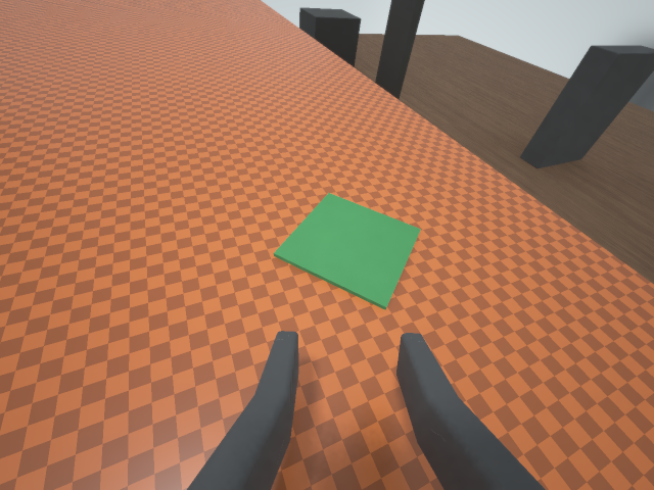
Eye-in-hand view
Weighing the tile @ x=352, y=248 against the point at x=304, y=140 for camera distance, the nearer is the tile @ x=352, y=248.
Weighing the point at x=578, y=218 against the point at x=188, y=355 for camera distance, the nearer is the point at x=188, y=355.
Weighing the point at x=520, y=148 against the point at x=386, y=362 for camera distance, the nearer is the point at x=386, y=362.
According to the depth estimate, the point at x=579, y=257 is 0.211 m from the camera.
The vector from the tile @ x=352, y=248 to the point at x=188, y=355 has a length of 0.110 m.
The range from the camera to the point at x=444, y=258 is 0.198 m.
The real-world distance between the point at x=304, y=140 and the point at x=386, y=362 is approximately 0.226 m.
